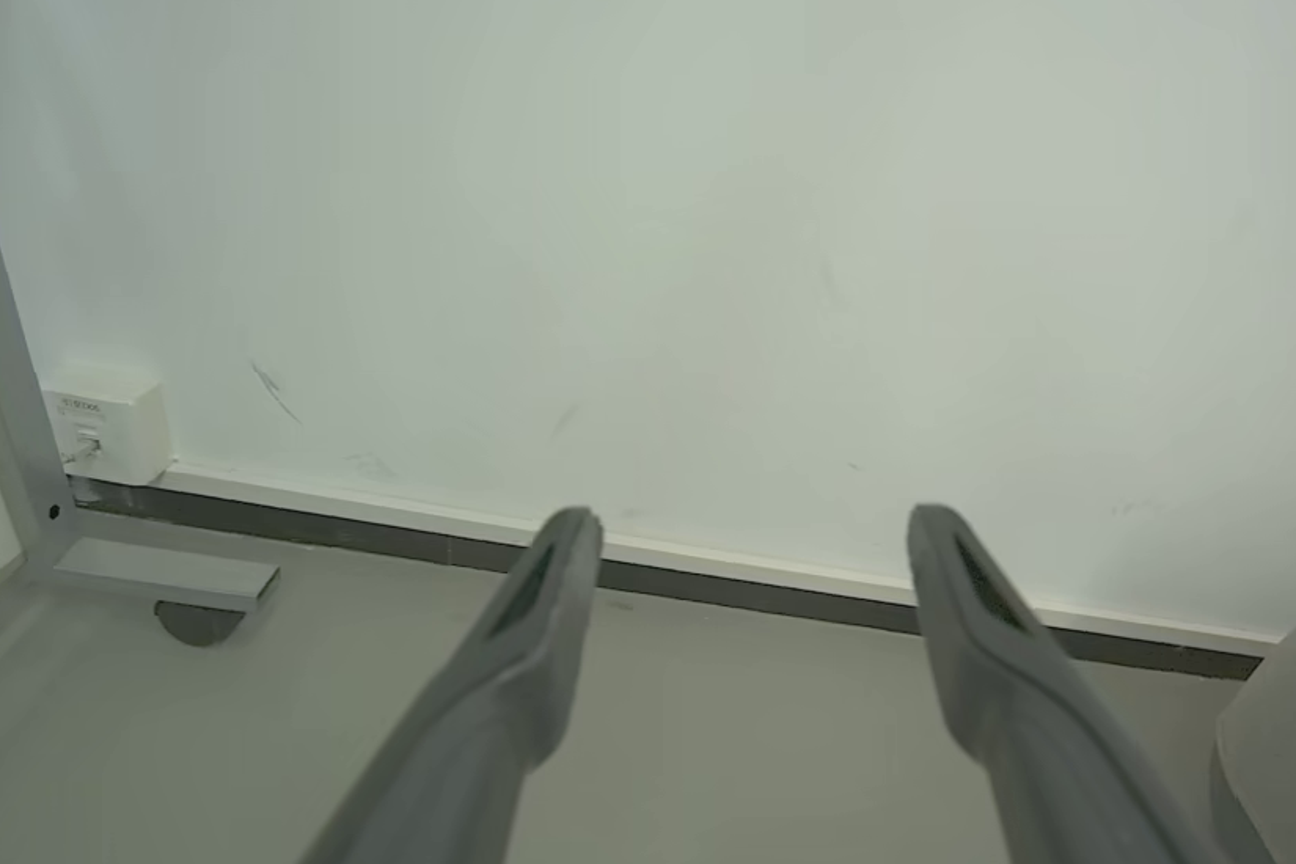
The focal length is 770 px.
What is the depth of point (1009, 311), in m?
0.643
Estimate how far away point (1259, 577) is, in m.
0.801
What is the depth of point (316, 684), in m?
0.630
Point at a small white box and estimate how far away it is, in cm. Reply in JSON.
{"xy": [107, 421], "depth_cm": 63.5}
